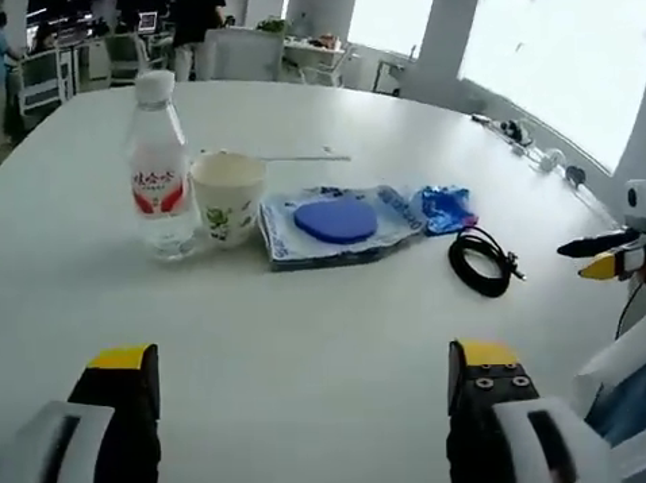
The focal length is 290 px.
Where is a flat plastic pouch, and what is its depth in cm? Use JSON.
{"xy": [284, 243], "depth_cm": 29.9}
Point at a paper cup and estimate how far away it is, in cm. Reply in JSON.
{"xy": [223, 197], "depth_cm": 24.4}
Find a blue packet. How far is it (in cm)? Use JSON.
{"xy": [446, 208], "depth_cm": 41.5}
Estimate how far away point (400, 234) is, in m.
0.341
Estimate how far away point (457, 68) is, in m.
2.207
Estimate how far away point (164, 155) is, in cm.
19.8
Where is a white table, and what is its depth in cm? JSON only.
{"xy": [307, 347], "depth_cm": 22.2}
